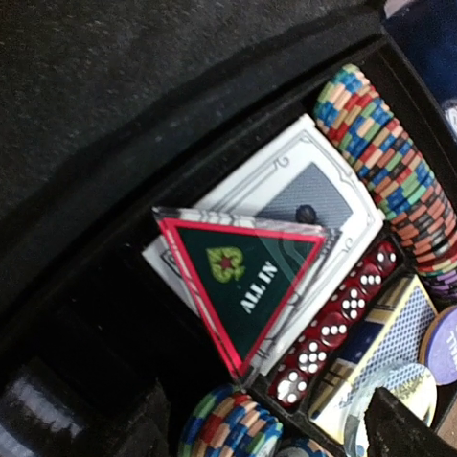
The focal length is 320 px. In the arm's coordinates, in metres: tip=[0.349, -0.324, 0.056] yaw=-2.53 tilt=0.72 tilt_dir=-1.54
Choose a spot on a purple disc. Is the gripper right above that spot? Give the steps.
Purple disc: pixel (453, 344)
Going straight down, the gripper lands at: (243, 389)
Offset right in the picture: about 0.118 m
Offset up in the picture: about 0.005 m
Picture right, in the arm's axes = (cos(yaw), sin(yaw)) = (cos(-2.53), sin(-2.53)) = (-0.819, -0.574)
Picture up, in the arm's axes = (-sin(yaw), cos(yaw)) = (0.574, -0.819)
Move = offset right * picture right + offset up * picture up = 0.118 * (-0.819, -0.574) + 0.005 * (0.574, -0.819) = (-0.094, -0.072) m
New position = tip + move = (0.349, -0.324) + (-0.094, -0.072) = (0.255, -0.396) m
Distance to move = sqrt((-0.094)^2 + (-0.072)^2) = 0.118 m
Lined up (within 0.02 m)? 0.118 >= 0.02, so no
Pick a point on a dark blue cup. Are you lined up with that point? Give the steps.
Dark blue cup: pixel (456, 42)
Going straight down, the gripper lands at: (243, 389)
Offset right in the picture: about 0.112 m
Offset up in the picture: about 0.175 m
Picture right, in the arm's axes = (cos(yaw), sin(yaw)) = (cos(-2.53), sin(-2.53)) = (-0.819, -0.574)
Picture up, in the arm's axes = (-sin(yaw), cos(yaw)) = (0.574, -0.819)
Move = offset right * picture right + offset up * picture up = 0.112 * (-0.819, -0.574) + 0.175 * (0.574, -0.819) = (0.009, -0.208) m
New position = tip + move = (0.349, -0.324) + (0.009, -0.208) = (0.358, -0.532) m
Distance to move = sqrt(0.009^2 + (-0.208)^2) = 0.208 m
Lined up (within 0.02 m)? 0.208 >= 0.02, so no
